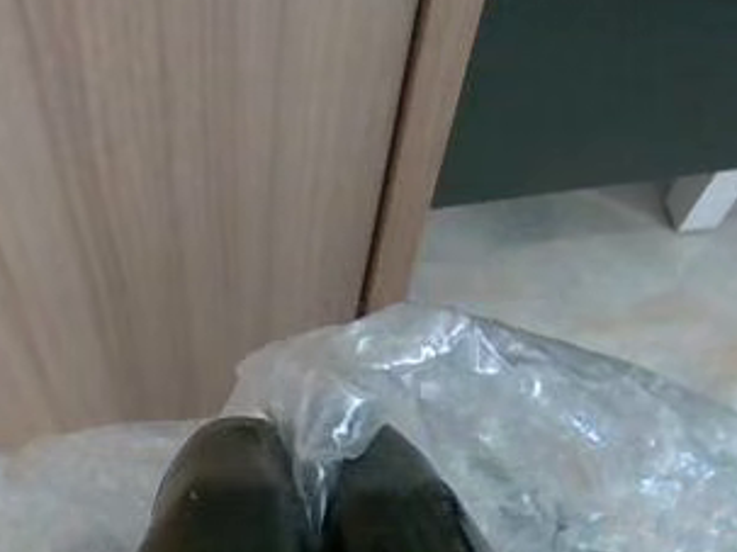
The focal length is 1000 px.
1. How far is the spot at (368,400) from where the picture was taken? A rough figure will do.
9 centimeters
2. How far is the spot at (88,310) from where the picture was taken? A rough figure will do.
36 centimeters
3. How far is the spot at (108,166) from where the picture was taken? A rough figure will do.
31 centimeters
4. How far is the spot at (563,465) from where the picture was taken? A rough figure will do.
11 centimeters
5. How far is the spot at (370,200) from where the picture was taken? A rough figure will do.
36 centimeters
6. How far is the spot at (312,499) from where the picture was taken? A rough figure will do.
8 centimeters
